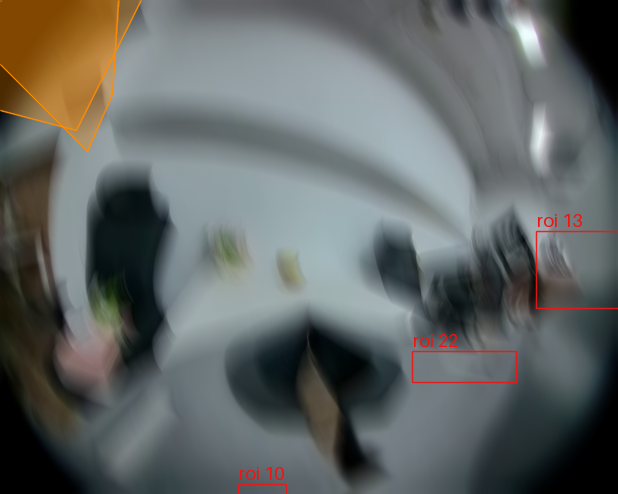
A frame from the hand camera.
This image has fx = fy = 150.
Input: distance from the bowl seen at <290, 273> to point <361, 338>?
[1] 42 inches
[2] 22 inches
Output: [2] 22 inches
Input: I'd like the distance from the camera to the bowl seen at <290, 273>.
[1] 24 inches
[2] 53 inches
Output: [1] 24 inches
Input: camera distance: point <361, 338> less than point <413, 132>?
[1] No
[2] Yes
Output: [2] Yes
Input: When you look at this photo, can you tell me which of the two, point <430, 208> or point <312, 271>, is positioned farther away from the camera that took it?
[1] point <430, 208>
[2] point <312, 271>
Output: [1] point <430, 208>
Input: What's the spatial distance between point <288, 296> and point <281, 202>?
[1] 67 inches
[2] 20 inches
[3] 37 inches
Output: [2] 20 inches
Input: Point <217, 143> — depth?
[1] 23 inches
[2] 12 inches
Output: [1] 23 inches
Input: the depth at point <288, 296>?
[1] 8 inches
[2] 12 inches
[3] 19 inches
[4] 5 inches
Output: [3] 19 inches
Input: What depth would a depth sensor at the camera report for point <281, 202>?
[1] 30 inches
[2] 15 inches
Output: [1] 30 inches
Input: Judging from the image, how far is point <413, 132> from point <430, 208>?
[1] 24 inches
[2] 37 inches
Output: [2] 37 inches
